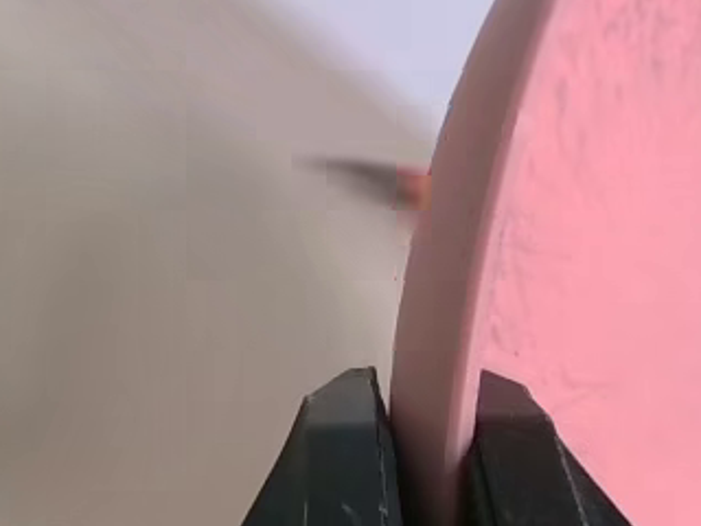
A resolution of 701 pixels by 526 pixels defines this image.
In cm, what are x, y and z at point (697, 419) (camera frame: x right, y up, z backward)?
(6.3, -2.9, -15.8)

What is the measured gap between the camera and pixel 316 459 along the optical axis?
7.3 cm

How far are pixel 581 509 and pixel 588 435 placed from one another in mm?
67

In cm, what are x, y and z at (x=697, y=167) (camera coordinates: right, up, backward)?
(6.3, 1.7, -16.0)

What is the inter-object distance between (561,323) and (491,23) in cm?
5.3

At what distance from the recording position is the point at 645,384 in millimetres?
145

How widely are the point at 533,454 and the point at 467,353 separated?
0.010 metres

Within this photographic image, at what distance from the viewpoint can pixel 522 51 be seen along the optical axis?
83 mm

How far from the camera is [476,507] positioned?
7.1 cm

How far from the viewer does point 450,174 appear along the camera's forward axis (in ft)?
0.275

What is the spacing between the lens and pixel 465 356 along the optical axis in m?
0.075

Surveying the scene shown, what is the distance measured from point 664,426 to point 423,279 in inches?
3.44

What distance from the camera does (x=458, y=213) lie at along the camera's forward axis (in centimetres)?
8.0

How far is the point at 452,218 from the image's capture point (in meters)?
0.080

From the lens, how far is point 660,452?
0.148 m

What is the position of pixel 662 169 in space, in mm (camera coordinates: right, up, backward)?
(54, 16, -151)
